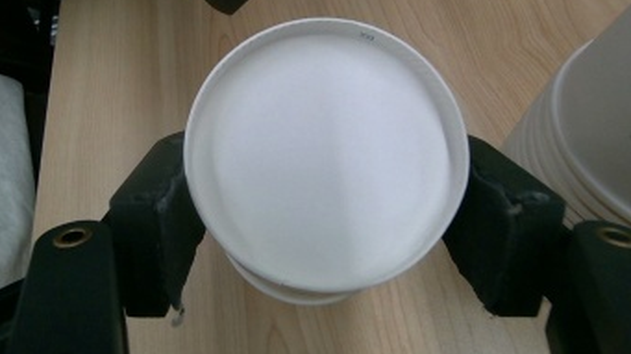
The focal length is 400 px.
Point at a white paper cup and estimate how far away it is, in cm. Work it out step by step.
Pixel: (326, 160)
Opposite edges: (248, 39), (402, 270)
Apparent span = sqrt((402 - 248)^2 + (270 - 39)^2) = 278 px
Real span: about 5.3 cm
Distance from the camera = focal length * real span / apparent span = 400 * 5.3 / 278 = 7.6 cm
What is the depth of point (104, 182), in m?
0.23
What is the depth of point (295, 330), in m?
0.18
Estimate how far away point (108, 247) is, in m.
0.07
